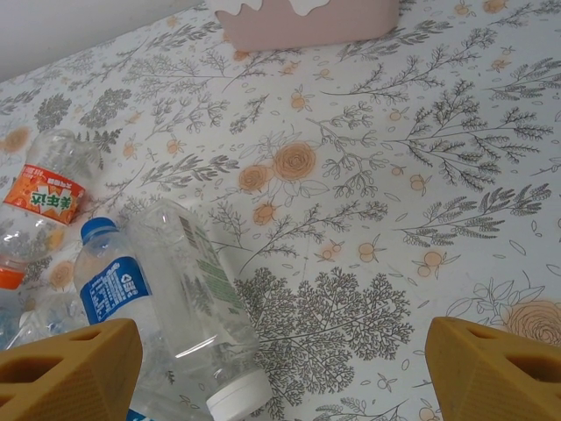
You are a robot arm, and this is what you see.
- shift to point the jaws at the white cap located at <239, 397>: Left by 2.5 cm / down by 11.8 cm
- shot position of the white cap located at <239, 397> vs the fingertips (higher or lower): Lower
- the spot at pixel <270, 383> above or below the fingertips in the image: Below
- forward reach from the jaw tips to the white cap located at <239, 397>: 6.5 cm
